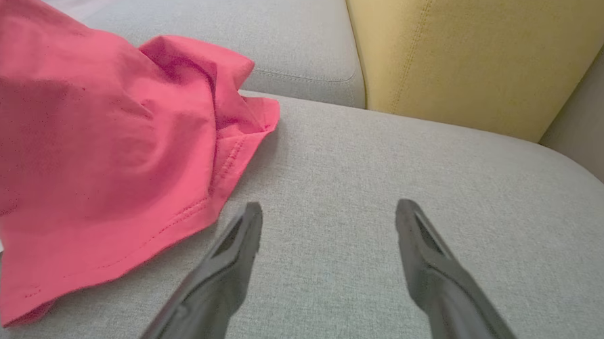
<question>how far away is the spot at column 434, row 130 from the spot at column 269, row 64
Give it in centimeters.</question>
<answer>Approximately 31.5 centimeters.</answer>
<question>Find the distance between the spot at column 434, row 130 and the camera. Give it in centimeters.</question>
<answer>Approximately 42.1 centimeters.</answer>
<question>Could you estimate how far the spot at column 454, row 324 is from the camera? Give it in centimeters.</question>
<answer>Approximately 6.2 centimeters.</answer>
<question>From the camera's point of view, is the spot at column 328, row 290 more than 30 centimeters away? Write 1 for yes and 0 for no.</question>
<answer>0</answer>
